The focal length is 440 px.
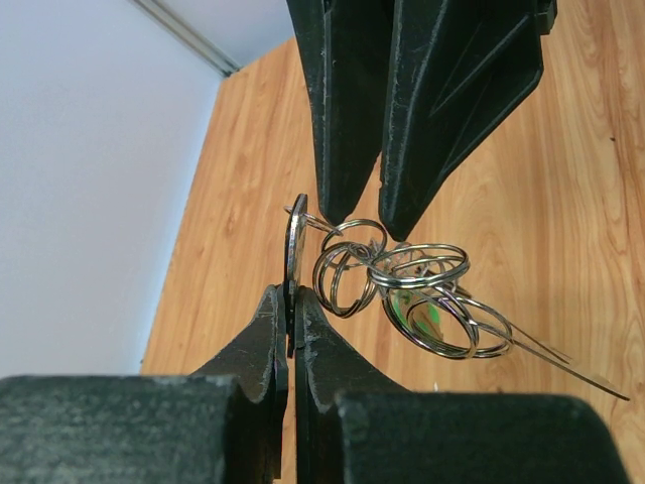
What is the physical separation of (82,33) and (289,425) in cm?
82.1

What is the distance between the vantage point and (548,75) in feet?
1.358

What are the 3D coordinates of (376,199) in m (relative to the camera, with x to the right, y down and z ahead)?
(0.059, -0.047, 0.489)

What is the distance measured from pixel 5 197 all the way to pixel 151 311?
0.277 m

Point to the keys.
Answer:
(295,237)

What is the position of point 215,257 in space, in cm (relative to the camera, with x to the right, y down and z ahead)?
(-16.3, 2.4, 65.2)

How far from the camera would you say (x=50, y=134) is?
63.9 cm

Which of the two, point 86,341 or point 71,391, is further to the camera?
point 86,341

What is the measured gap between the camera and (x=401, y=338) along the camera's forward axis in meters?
0.403

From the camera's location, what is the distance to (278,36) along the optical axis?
0.853 meters

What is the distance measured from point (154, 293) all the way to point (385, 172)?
680 millimetres

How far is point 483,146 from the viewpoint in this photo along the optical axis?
429 millimetres

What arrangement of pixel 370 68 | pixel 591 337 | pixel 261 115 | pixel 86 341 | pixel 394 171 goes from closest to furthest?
pixel 394 171 → pixel 370 68 → pixel 591 337 → pixel 86 341 → pixel 261 115

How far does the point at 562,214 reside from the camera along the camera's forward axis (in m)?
0.357

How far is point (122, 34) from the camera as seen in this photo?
2.491ft

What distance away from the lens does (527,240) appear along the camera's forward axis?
1.203 feet

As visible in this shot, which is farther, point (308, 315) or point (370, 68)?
point (370, 68)

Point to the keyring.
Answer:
(409, 270)

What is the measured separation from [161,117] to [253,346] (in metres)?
0.800
